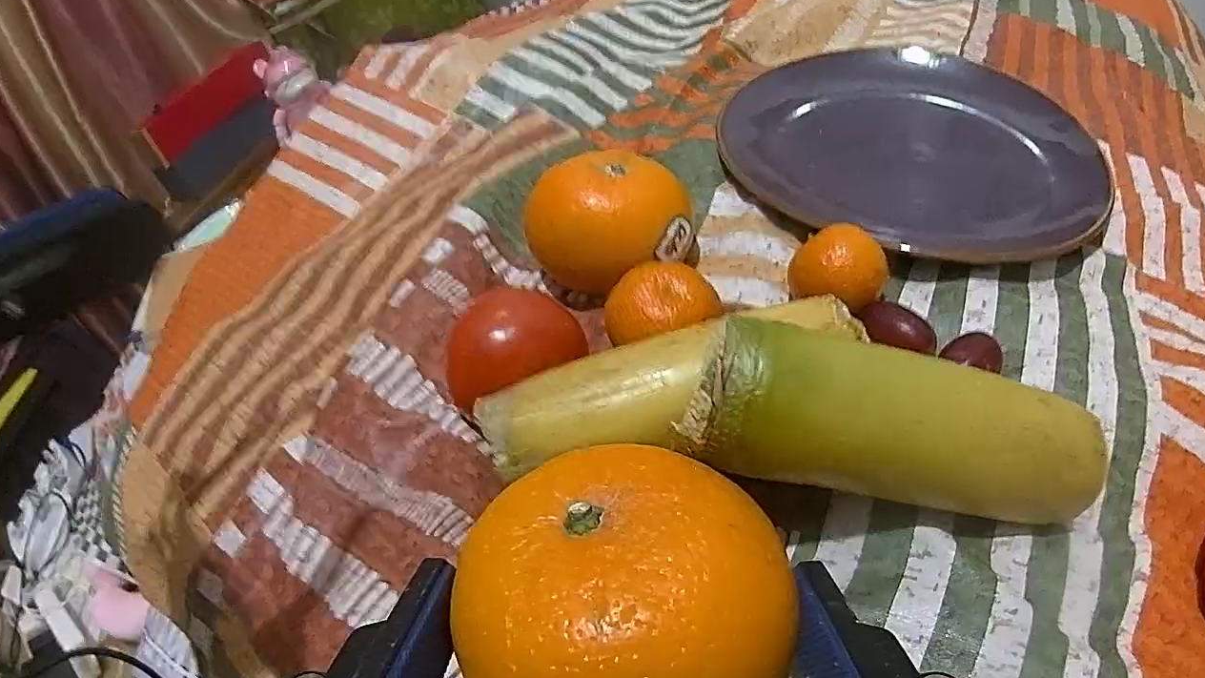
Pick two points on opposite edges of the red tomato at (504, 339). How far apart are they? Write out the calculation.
Real size ~ 4.1 cm
Endpoints: (447, 368), (566, 308)
Apparent size = sqrt((566 - 447)**2 + (368 - 308)**2) = 133 px
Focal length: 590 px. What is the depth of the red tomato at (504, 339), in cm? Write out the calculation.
Distance from the camera = focal length * real size / apparent size = 590 * 4.1 / 133 = 18.2 cm
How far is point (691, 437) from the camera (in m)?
0.121
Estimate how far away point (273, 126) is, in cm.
80.6
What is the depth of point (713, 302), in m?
0.179
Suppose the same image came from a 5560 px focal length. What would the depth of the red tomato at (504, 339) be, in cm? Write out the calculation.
Distance from the camera = focal length * real size / apparent size = 5560 * 4.1 / 133 = 171.4 cm
